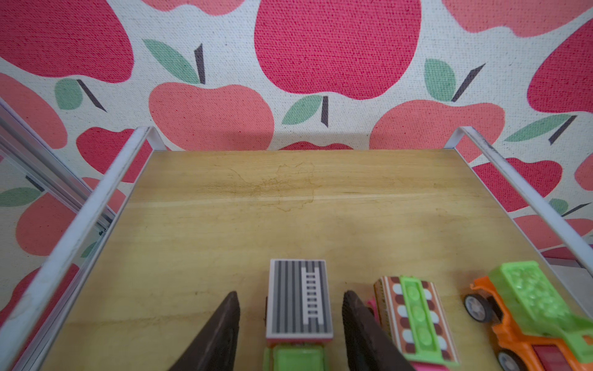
Question: Cutting the print down the middle and keeping only the left piece, would you still have most of the scalloped truck at (417, 317)?
Answer: no

Question: To put the scalloped truck at (417, 317) on the opposite side of the orange truck at (529, 317) in the camera's view, should it be moved left or right?
Answer: right

Question: If this shot were displayed mirrored, like a selfie preview, is the orange truck at (529, 317) on the right or left of the ladder truck at (300, 298)?
Answer: left

